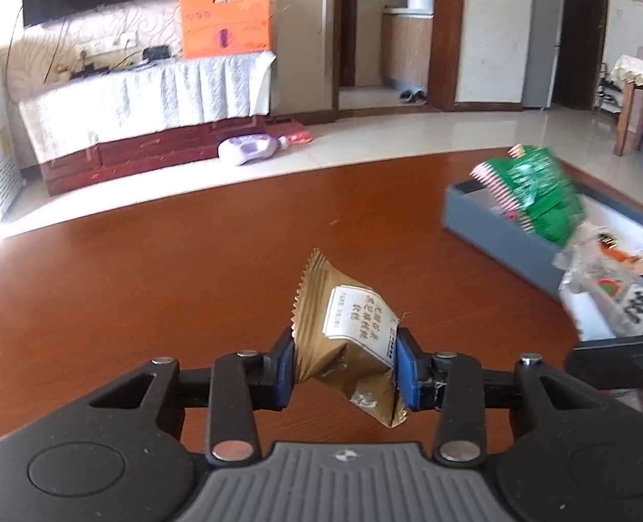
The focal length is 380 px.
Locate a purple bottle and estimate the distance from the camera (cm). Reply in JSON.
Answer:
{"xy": [251, 148], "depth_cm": 172.1}

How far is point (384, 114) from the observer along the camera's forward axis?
8.419 feet

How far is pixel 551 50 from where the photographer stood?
111.39 inches

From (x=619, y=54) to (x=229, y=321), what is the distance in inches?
203.85

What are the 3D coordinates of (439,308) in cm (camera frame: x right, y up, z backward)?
(8.8, -3.6, -27.9)

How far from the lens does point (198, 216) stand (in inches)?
15.75

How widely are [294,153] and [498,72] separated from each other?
2113mm

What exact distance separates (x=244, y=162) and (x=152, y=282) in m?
1.542

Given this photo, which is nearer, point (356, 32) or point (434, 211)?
point (434, 211)

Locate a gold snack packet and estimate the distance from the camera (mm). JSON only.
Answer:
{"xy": [343, 330], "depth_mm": 125}

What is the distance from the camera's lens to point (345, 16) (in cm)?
320.8

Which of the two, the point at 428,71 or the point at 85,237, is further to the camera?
the point at 428,71

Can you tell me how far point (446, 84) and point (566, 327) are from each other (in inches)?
113.70

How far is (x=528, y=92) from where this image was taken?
3.001 metres

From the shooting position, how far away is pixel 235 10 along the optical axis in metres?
1.441

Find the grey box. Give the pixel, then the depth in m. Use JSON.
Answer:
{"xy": [497, 232], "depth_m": 0.293}

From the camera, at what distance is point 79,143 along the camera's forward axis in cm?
151.4

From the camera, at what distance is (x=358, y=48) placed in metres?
3.443

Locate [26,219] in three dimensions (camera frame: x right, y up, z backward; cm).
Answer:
(-137.6, 17.1, -138.6)

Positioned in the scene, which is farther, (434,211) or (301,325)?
(434,211)

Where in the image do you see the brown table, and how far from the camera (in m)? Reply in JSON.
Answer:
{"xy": [142, 284], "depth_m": 0.307}
